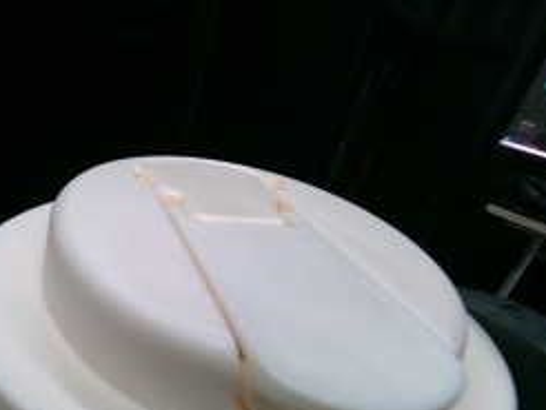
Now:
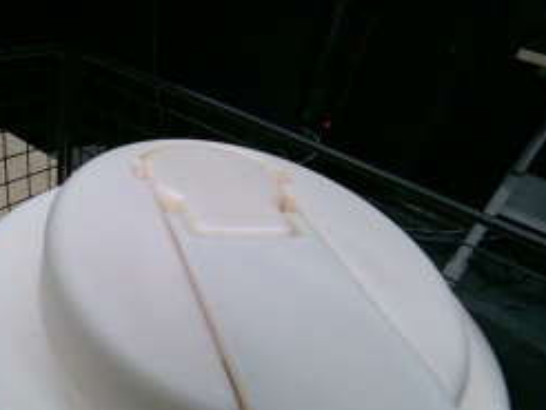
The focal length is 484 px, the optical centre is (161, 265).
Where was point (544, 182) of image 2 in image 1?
[524, 312]
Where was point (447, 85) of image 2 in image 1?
[430, 224]
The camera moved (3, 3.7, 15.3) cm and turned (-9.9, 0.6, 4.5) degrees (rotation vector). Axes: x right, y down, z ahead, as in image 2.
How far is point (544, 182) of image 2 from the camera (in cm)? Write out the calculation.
In image 1: (524, 312)
Lens distortion: small
With the camera's turn undone = (524, 312) rotated by (9.9, -0.6, -4.5) degrees = (517, 200)
Shift in x = 517 - 544 = -27 px
Pixels from centre = 517 - 161 = 356 px
Depth = (focal length * move right - pixels from centre * move ahead) / shift = (484 * 3 - 356 * 15.3) / (-27) = (1452 - 5446.8) / (-27) = -3994.8 / (-27) = 148.0 cm
